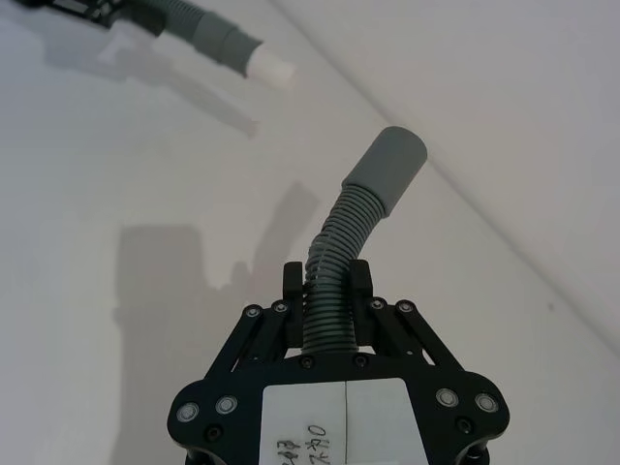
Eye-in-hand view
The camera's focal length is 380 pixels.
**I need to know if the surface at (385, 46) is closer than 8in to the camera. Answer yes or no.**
No

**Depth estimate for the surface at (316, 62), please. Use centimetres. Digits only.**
42.6

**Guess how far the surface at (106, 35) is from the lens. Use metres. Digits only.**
0.331

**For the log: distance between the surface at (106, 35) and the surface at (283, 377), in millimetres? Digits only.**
353

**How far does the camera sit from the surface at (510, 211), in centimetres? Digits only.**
41.5

